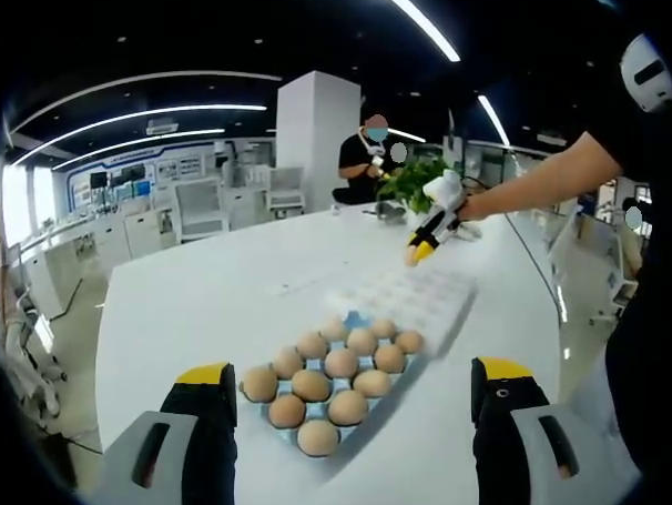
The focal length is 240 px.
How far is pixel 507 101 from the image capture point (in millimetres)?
2825

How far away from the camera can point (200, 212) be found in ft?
5.644

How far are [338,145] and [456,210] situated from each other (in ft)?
10.902

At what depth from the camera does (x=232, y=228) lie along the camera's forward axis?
7.601 feet

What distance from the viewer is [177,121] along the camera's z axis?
4.416m

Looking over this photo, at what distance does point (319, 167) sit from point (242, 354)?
3.263 metres

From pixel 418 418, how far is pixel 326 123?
3.603m

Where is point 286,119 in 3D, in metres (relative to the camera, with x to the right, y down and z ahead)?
(-0.850, -2.206, 3.419)

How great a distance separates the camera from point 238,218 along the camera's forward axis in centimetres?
239.8

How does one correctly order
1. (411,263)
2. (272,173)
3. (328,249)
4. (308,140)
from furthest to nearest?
1. (308,140)
2. (272,173)
3. (328,249)
4. (411,263)

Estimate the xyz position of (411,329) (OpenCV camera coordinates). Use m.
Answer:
(0.119, 0.122, 0.346)

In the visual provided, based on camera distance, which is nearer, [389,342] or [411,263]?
[389,342]

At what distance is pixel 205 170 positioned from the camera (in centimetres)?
613.0

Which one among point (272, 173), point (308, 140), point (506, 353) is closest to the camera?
point (506, 353)

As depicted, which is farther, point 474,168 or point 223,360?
point 474,168

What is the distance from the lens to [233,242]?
0.834 meters

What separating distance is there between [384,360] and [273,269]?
1.416 ft

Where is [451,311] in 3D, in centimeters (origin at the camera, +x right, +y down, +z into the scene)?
(21.4, 10.9, 39.0)

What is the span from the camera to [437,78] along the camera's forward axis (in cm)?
288.0

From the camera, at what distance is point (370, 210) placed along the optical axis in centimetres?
133.0

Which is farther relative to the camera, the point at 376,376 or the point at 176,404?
the point at 376,376

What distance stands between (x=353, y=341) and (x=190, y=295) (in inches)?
16.34

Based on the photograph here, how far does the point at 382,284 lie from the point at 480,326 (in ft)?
0.729
